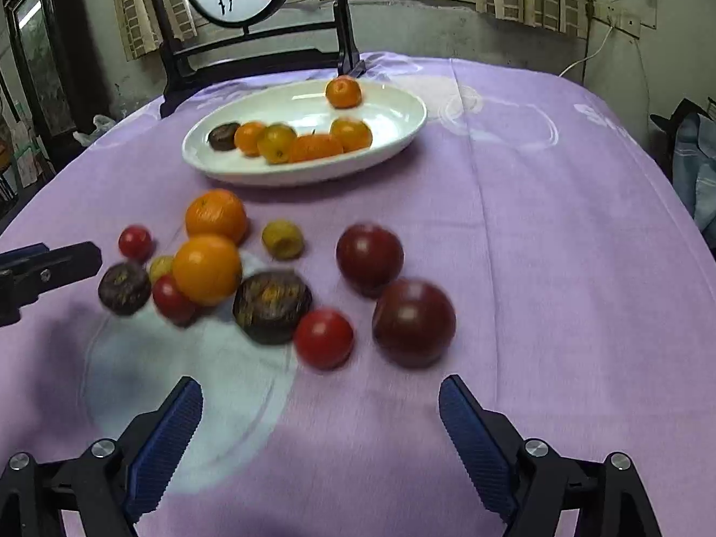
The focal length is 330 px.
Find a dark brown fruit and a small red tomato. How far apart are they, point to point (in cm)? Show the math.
Dark brown fruit: at (414, 315), depth: about 14.3 cm
Small red tomato: at (324, 332), depth: about 15.4 cm
Offset across the image: about 4.1 cm
Depth offset = 15.4 - 14.3 = 1.1 cm
Straight-line distance = sqrt(offset across the image^2 + depth offset^2) = sqrt(4.1^2 + 1.1^2) = 4.2 cm
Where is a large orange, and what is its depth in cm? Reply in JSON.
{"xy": [207, 266], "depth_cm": 16.6}
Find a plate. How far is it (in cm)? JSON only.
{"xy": [393, 112], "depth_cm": 33.2}
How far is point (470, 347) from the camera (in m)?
0.161
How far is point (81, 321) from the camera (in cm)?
21.5
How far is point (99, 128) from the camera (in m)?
0.975
